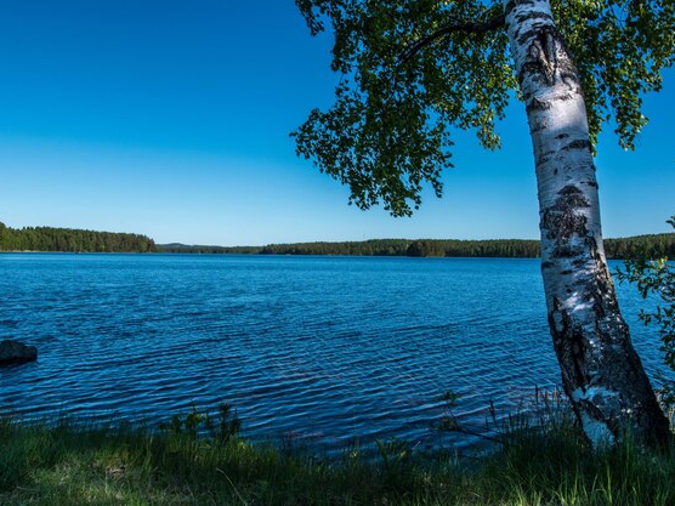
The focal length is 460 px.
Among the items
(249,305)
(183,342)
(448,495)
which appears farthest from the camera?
(249,305)

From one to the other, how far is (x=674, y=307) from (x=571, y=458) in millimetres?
2008

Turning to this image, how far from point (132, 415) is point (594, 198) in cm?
1227

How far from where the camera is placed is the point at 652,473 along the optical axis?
3.89m

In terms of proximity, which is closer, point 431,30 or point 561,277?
point 561,277

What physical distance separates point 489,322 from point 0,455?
1229 inches

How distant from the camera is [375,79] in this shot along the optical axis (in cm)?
802

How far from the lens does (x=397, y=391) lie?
14931mm

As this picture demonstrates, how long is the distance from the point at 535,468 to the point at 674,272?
109 inches

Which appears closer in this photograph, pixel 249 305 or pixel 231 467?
pixel 231 467

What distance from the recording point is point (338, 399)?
14.0 meters

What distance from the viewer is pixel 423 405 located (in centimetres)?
1335

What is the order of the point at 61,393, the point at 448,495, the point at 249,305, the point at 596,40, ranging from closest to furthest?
the point at 448,495
the point at 596,40
the point at 61,393
the point at 249,305

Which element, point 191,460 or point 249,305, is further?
point 249,305

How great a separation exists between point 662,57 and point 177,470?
10.0m

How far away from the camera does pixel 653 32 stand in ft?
23.1

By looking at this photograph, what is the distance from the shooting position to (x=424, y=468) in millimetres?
5761

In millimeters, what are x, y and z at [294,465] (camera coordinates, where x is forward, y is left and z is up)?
(5655, 533, -2611)

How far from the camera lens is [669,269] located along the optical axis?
17.7ft

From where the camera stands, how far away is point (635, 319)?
1283 inches

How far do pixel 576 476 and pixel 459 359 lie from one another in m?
16.6

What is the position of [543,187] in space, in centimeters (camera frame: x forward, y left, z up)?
(486, -214, 68)

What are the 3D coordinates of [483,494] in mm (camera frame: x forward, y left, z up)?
(4236, -1328, -2199)
